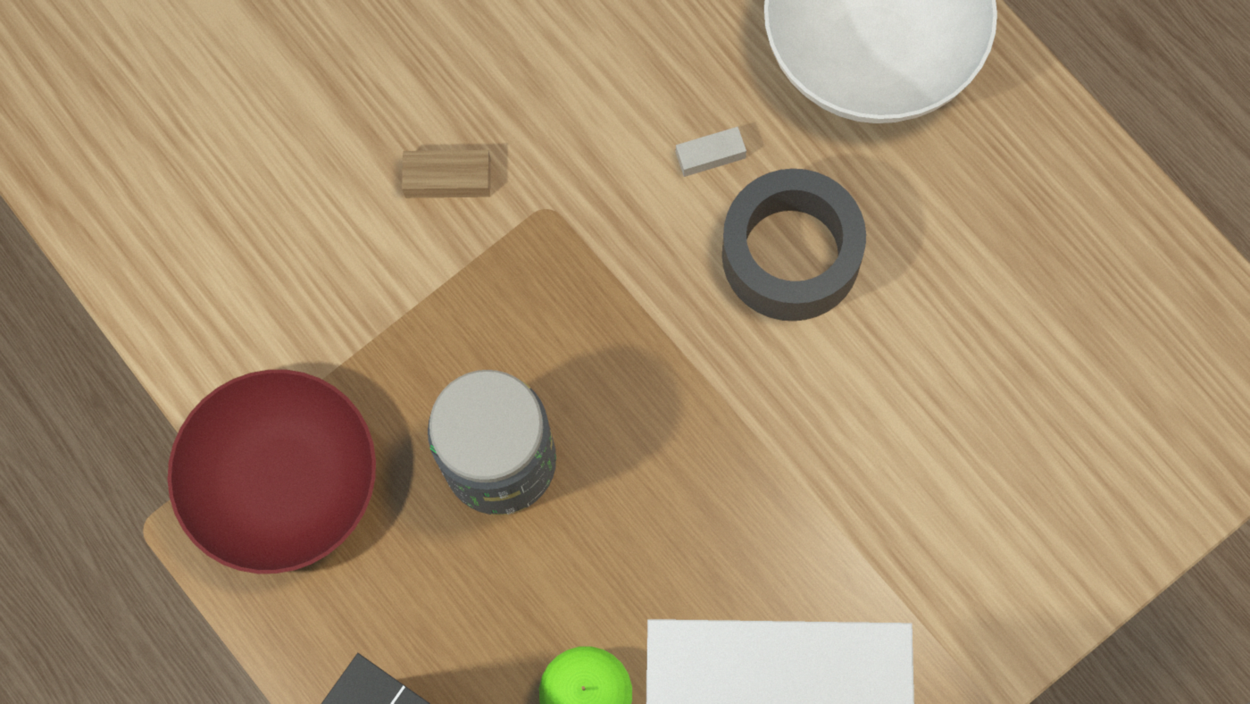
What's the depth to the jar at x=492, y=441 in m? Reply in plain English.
I'd say 1.37m.
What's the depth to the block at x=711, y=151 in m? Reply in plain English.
I'd say 1.54m.
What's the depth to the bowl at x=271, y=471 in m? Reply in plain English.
I'd say 1.49m.
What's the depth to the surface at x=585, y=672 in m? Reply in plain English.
I'd say 1.38m.
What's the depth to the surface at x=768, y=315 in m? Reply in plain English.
I'd say 1.52m.
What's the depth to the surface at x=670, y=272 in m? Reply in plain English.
I'd say 1.53m.
